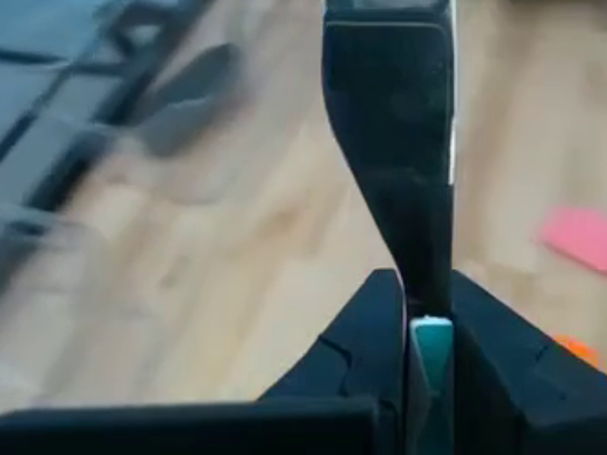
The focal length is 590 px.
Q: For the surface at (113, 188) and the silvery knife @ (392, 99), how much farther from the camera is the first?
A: 46.6 centimeters
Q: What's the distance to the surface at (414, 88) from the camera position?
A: 7.5 centimeters
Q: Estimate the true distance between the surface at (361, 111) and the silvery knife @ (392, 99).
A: 0.4 centimeters
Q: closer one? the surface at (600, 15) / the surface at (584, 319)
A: The surface at (584, 319)
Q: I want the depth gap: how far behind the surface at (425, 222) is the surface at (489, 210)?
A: 33.4 centimeters
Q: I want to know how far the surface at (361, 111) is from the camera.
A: 7.7 centimeters
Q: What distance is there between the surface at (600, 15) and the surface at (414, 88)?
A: 50.5 centimeters
